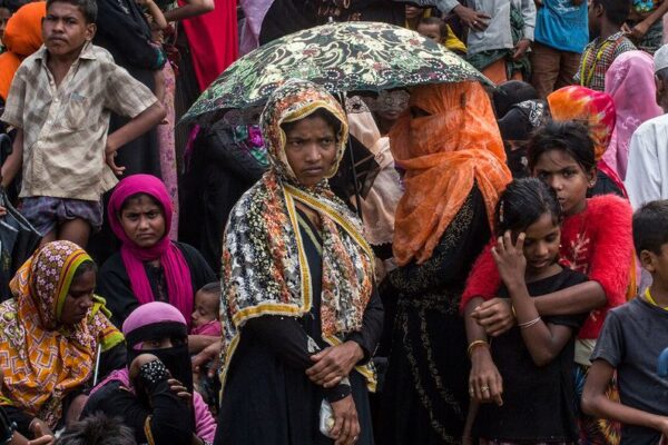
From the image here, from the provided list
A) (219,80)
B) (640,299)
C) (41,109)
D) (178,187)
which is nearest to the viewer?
(640,299)

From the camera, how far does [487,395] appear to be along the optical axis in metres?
11.5

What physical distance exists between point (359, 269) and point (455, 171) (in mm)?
1389

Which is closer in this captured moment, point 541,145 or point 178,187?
point 541,145

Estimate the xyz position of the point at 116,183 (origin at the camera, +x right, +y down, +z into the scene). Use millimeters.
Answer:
(-1217, -221, 16187)

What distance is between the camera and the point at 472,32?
2233 cm

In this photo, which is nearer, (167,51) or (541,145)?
(541,145)

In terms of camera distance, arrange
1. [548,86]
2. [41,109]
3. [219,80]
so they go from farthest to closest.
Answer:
[548,86], [41,109], [219,80]

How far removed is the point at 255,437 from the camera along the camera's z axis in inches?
424

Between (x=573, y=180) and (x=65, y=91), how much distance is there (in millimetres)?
4481

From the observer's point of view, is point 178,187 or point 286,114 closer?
point 286,114

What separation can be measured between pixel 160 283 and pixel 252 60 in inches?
99.2

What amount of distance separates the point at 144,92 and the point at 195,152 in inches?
76.3

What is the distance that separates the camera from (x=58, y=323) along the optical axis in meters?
13.7

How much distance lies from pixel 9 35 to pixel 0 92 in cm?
35

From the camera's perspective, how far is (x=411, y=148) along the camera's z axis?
43.1 feet

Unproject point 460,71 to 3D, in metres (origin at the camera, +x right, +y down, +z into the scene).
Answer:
(0.55, -0.66, 12.59)

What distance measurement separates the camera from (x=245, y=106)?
40.0ft

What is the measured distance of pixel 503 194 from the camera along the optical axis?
1180 cm

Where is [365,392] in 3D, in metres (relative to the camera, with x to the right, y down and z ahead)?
(0.12, 0.67, 11.38)

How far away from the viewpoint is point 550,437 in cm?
1144

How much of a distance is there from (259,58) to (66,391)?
1880 mm

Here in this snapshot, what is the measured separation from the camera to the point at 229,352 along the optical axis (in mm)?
11016
